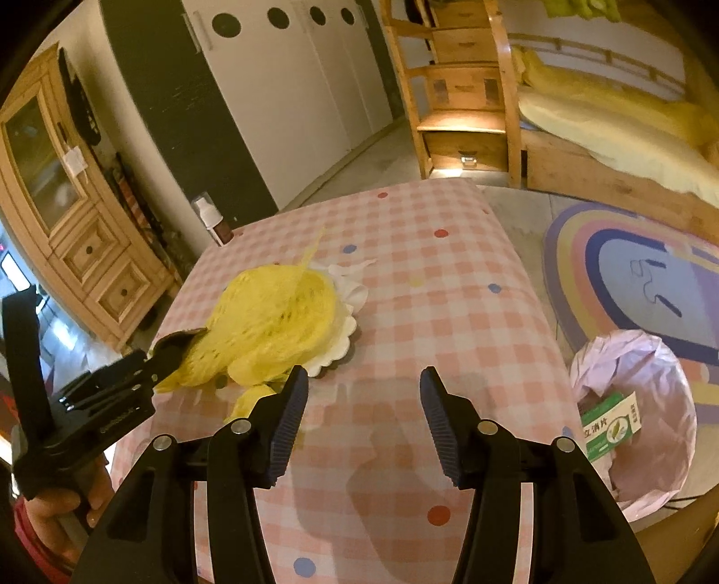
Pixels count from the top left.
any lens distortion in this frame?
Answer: yes, wide-angle, with dark rounded corners
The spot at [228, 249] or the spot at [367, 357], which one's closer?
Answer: The spot at [367, 357].
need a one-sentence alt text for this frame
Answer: Black gripper jaws over a pink checked tablecloth in a home, with a wooden bed and a colourful rug behind.
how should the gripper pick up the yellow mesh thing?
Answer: gently pinch a bunched fold
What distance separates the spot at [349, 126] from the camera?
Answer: 159.7 cm.
